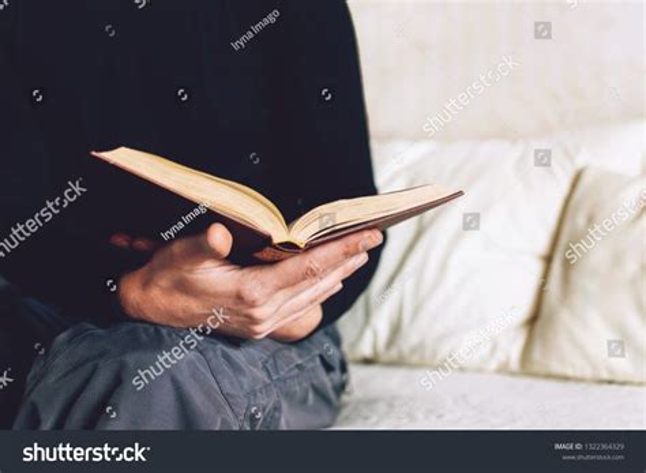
The longest measurement of the open book is around 26.0 centimetres.
